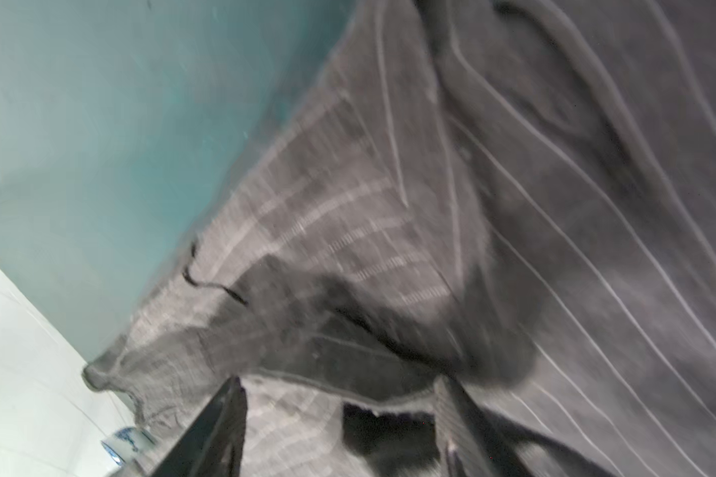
Input: Gripper needs to go left or right to reach the striped cloth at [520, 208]?
Output: Right.
Input: How far does the camera sit from the striped cloth?
Output: 8.2 cm.
Input: If I want the jaws centered on the striped cloth vertically in the wrist view, how far up or down do I go?
Output: Up: 5.0 cm.
